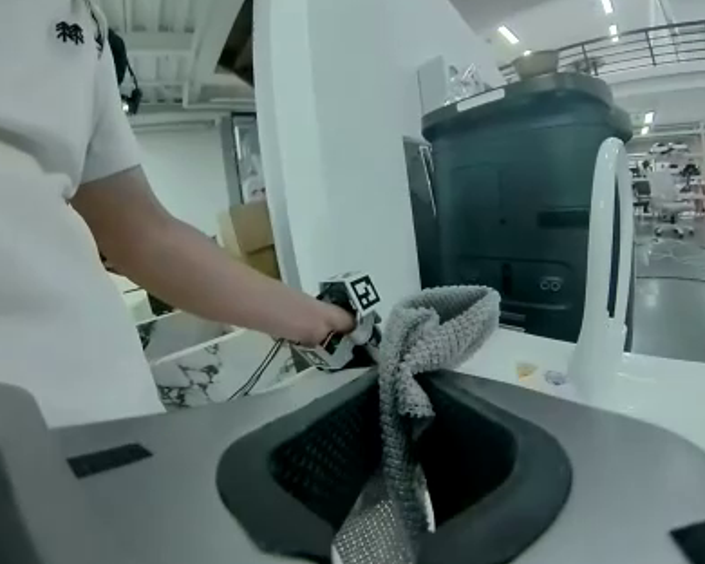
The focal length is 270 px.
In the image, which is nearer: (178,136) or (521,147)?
(521,147)

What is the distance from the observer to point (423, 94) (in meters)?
1.848

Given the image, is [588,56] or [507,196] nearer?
[507,196]

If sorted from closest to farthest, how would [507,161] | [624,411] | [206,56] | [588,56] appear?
1. [624,411]
2. [507,161]
3. [206,56]
4. [588,56]

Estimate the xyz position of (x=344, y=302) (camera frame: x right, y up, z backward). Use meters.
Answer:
(-0.014, -0.034, -0.452)

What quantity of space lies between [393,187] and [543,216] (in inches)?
14.55

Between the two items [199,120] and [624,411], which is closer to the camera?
[624,411]

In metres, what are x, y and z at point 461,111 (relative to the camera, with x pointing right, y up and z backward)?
(0.260, 0.418, -0.557)

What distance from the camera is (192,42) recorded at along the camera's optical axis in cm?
178.3

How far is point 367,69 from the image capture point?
0.524m

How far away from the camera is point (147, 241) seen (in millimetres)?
298

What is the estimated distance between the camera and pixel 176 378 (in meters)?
0.673

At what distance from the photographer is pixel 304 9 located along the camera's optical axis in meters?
0.417

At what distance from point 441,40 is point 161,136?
3.147m

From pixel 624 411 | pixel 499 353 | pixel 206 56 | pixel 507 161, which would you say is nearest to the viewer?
pixel 624 411

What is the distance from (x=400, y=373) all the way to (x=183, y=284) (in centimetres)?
32.8

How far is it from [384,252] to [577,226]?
17.95 inches

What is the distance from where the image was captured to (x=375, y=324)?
0.469m

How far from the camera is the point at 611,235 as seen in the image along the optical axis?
127mm

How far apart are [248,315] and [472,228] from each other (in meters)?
0.604

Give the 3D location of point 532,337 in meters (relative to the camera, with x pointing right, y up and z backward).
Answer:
(0.343, -0.119, -0.467)

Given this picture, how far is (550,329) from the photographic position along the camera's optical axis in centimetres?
59.5

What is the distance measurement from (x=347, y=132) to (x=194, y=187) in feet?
10.102
